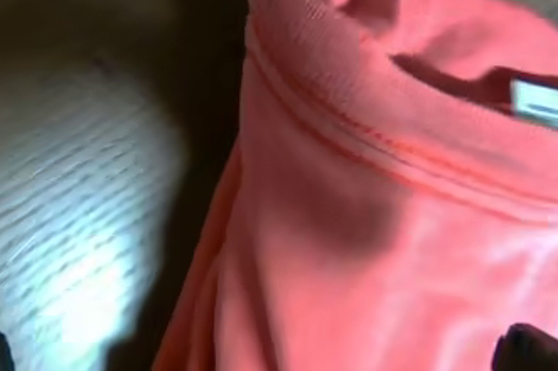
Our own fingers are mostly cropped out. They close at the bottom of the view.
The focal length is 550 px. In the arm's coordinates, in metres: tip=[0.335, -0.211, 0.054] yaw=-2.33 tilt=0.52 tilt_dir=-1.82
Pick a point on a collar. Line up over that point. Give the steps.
Collar: at (390, 147)
Spot straight below the gripper: (150, 244)
Gap right in the image ≈ 0.037 m
Gap up in the image ≈ 0.032 m
Image right, in the arm's axes = (cos(yaw), sin(yaw)) = (cos(-2.33), sin(-2.33)) = (-0.688, -0.725)
Image up, in the arm's axes = (-sin(yaw), cos(yaw)) = (0.725, -0.688)
Move = gap right × image right + gap up × image up = 0.037 × (-0.688, -0.725) + 0.032 × (0.725, -0.688) = (-0.002, -0.049) m
Target = tip + move = (0.335, -0.211) + (-0.002, -0.049) = (0.333, -0.260) m
Distance to move = √((-0.002)² + (-0.049)²) = 0.049 m
Lined up to begin with (within 0.02 m)? 0.049 ≥ 0.02, so no
